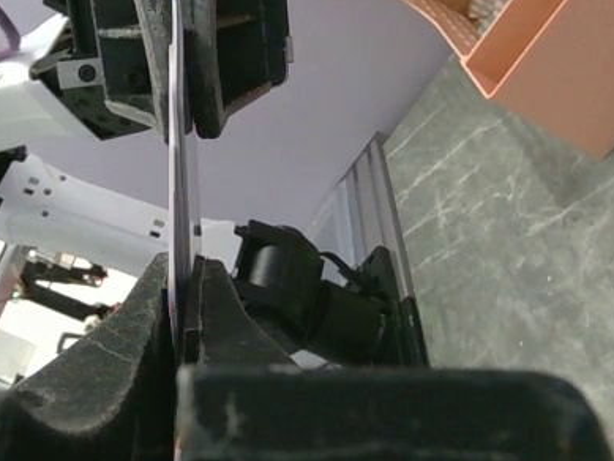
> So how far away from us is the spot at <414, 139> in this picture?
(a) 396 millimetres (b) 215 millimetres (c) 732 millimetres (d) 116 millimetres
c
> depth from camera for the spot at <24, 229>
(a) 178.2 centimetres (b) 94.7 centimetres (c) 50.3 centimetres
c
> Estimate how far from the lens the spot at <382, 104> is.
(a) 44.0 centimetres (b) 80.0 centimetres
b
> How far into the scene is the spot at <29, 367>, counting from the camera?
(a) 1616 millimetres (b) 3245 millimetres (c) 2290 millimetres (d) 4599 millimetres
b
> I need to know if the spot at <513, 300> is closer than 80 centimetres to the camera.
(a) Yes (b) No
a
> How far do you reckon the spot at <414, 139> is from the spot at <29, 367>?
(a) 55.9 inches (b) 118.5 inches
b
